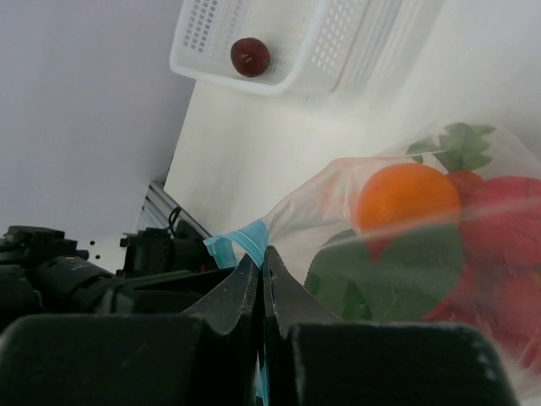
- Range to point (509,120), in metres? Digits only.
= 0.29
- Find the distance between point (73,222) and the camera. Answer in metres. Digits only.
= 0.76
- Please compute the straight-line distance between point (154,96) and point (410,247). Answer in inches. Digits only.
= 28
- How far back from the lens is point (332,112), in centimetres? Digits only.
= 43
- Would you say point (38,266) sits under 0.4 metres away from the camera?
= yep
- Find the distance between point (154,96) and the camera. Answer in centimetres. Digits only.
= 75
